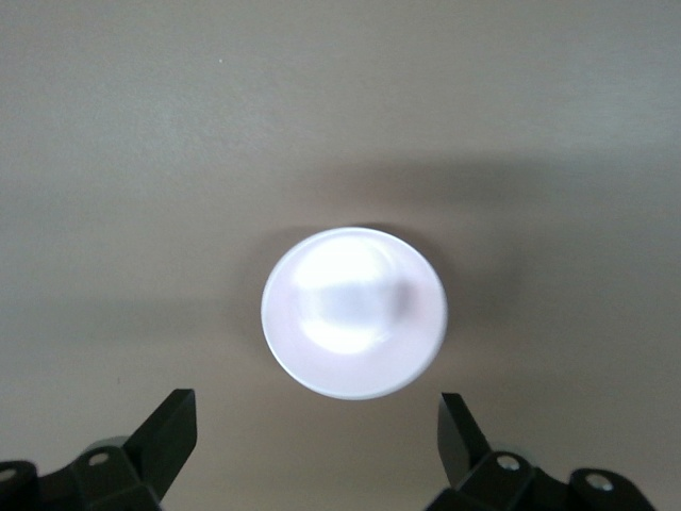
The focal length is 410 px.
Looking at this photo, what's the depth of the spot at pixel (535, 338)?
About 31.2 cm.

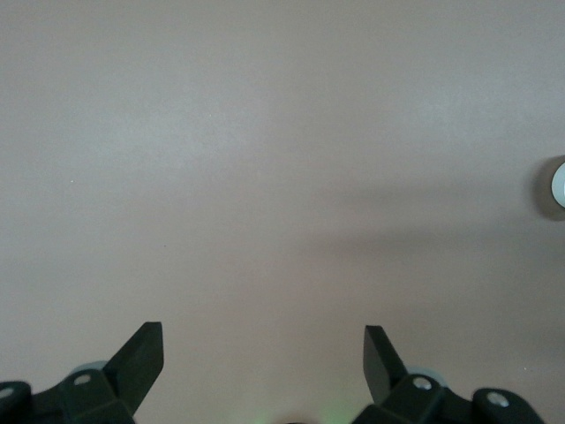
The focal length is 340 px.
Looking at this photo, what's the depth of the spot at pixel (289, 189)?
About 62.9 cm.

